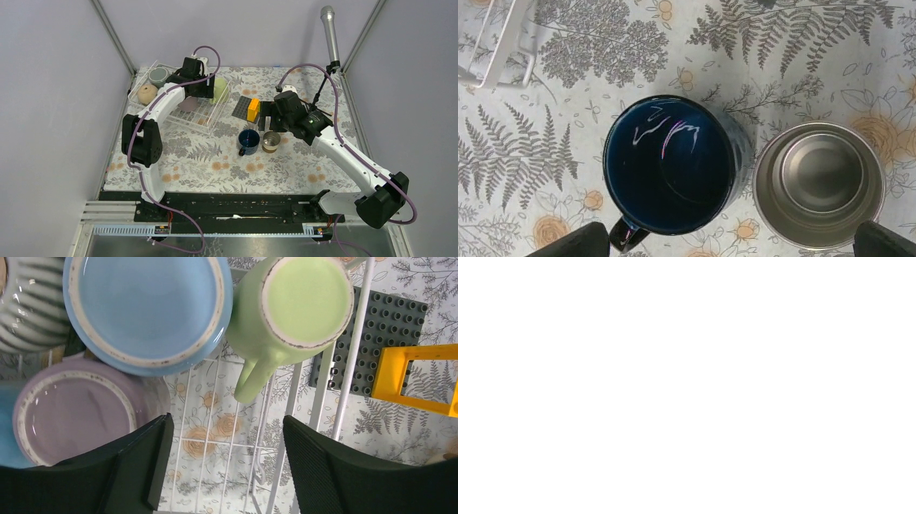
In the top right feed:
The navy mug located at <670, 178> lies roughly 21.2 cm from the fingertips.
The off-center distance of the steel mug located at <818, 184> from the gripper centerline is 6.7 cm right.
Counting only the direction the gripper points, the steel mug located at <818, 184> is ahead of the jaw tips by 13.0 cm.
